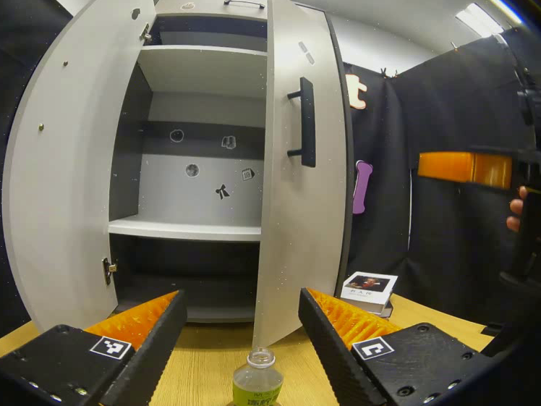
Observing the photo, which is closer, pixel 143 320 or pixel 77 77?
pixel 143 320

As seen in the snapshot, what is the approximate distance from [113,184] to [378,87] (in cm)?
155.8

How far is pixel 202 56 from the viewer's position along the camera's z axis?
425 millimetres

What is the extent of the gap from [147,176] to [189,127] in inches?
8.07

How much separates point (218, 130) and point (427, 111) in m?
1.23

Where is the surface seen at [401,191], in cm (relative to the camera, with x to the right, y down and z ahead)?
(84.1, -7.3, 132.5)

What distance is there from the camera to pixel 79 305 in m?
0.21

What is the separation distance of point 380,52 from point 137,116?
5.526 ft

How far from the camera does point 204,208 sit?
2.191 ft

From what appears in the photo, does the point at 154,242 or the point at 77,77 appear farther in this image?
the point at 154,242

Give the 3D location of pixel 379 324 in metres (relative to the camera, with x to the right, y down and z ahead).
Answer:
(0.057, 0.071, 0.095)

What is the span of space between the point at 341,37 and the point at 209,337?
1.87 metres

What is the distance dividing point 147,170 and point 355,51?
1523 mm

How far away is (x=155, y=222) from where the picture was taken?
1.554 ft

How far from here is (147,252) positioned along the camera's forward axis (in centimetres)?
60.5

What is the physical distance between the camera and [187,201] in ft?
2.14

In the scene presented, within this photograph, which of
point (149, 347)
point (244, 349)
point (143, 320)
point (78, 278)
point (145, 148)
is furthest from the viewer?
point (145, 148)

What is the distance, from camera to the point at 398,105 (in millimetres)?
1249

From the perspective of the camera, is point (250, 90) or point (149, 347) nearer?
point (149, 347)

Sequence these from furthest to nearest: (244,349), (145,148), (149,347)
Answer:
(145,148), (244,349), (149,347)

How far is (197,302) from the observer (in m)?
0.46

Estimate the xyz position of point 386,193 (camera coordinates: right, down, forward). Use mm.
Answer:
(711, -57, 1307)

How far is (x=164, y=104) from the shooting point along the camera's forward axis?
1.959 feet
